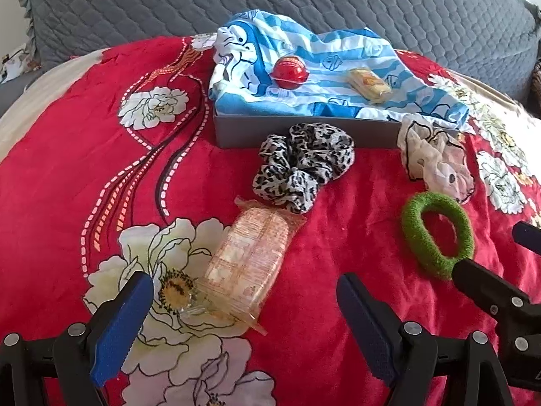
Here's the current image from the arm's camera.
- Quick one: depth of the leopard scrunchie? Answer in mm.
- Looks like 204 millimeters.
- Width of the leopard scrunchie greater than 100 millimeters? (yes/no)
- no
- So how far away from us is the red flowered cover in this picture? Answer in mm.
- I'd estimate 209 millimeters.
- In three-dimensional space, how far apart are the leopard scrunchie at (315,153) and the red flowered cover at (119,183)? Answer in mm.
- roughly 170 millimeters
